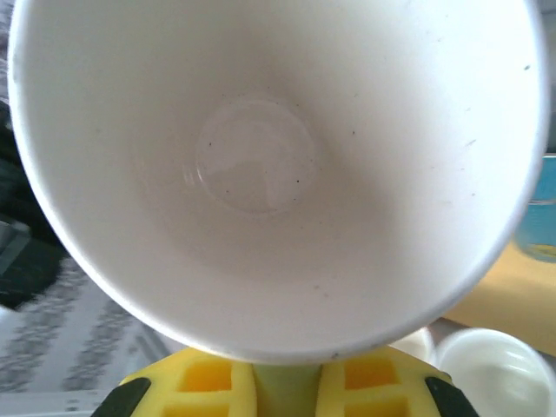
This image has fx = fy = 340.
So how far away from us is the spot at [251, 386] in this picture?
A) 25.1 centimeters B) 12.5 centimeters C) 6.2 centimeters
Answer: C
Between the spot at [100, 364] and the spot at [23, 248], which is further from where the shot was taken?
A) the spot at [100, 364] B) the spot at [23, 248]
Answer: A
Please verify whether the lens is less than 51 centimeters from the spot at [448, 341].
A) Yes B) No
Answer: A
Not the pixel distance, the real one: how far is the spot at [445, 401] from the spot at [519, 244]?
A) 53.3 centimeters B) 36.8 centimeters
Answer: B
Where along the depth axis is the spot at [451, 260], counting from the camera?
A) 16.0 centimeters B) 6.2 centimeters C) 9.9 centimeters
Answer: B
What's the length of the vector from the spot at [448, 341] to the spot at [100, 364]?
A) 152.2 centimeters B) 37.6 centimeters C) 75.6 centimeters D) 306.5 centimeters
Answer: C
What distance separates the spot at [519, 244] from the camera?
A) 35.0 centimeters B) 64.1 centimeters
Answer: A
